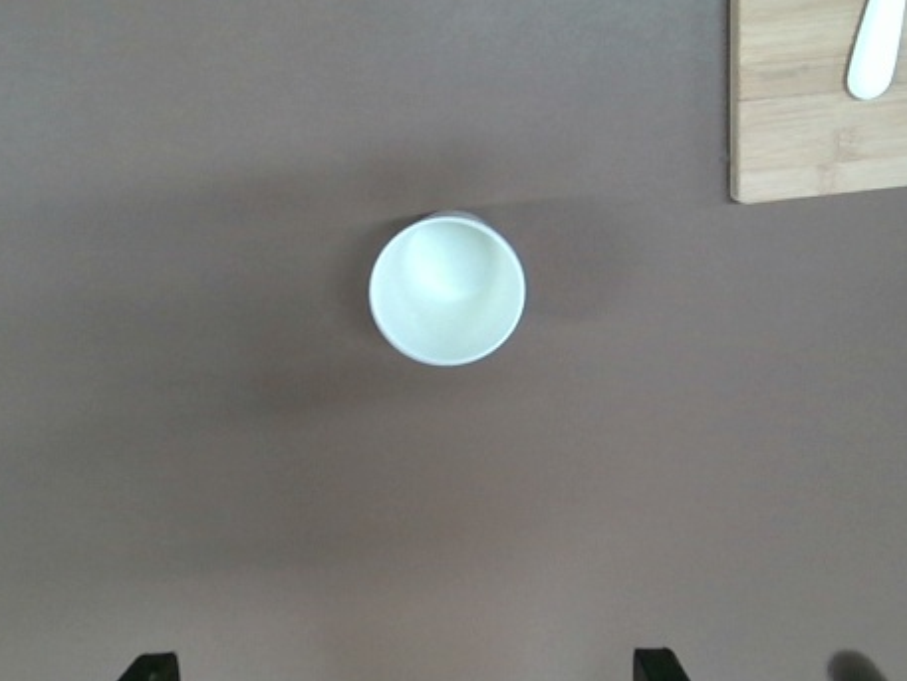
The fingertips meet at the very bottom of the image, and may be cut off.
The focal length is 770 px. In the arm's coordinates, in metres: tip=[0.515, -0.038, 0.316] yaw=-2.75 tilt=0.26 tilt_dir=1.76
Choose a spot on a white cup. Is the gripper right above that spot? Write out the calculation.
White cup: pixel (445, 284)
Where the gripper would land: (458, 299)
Gap right in the image ≈ -0.008 m
Gap up in the image ≈ 0.006 m
Image right, in the arm's axes = (cos(yaw), sin(yaw)) = (cos(-2.75), sin(-2.75)) = (-0.924, -0.382)
Image up, in the arm's axes = (-sin(yaw), cos(yaw)) = (0.382, -0.924)
Move = gap right · image right + gap up · image up = -0.008 · (-0.924, -0.382) + 0.006 · (0.382, -0.924) = (0.010, -0.002) m
Goal = tip + move = (0.515, -0.038) + (0.010, -0.002) = (0.525, -0.040) m
Length of the move = √(0.010² + (-0.002)²) = 0.010 m
Lined up (within 0.02 m)? 0.010 < 0.02, so yes
